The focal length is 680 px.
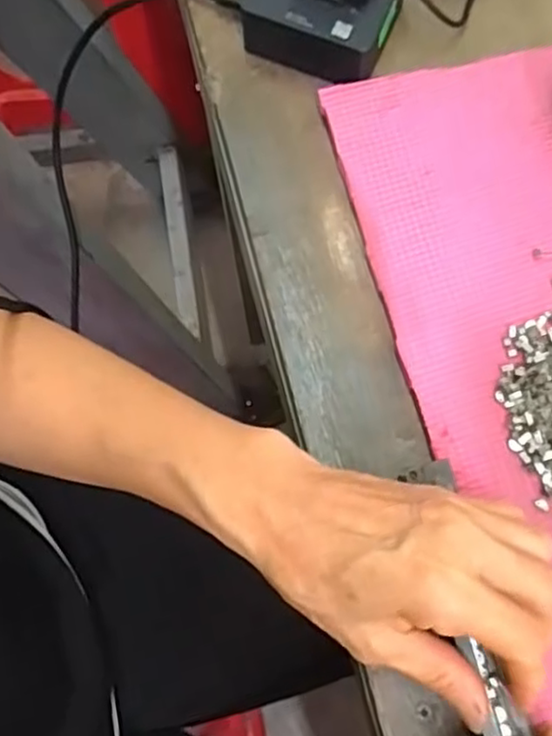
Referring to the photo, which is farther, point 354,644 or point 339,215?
point 339,215

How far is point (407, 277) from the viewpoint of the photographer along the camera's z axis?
35.7 cm

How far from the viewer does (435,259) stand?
14.19 inches

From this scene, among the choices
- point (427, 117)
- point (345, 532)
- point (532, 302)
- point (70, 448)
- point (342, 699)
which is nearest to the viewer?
point (345, 532)

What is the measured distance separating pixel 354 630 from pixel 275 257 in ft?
0.66

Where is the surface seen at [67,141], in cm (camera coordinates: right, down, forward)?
(-29.7, -32.5, 101.2)

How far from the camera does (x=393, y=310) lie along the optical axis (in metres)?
0.35

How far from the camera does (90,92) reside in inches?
35.13

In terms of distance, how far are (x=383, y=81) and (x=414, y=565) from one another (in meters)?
0.28

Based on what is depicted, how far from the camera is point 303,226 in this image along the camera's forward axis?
1.236ft

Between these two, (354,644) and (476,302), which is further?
(476,302)

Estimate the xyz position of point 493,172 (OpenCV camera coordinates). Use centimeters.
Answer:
(12.2, -10.9, 37.7)

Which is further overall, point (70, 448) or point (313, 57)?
point (313, 57)

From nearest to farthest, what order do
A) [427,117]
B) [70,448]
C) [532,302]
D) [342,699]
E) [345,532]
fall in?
[345,532] < [70,448] < [532,302] < [427,117] < [342,699]

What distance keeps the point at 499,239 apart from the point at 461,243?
2.1 centimetres

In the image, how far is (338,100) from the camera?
38.6 centimetres

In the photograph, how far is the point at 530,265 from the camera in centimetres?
35.6

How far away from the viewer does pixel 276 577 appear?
264 millimetres

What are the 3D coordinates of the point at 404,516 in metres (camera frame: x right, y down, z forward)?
(0.050, 0.057, 0.256)

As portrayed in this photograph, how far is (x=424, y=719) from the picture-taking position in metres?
0.30

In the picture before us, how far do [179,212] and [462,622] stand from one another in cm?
83.1

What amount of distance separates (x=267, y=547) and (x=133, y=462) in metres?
0.07

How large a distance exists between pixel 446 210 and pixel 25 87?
87.4cm
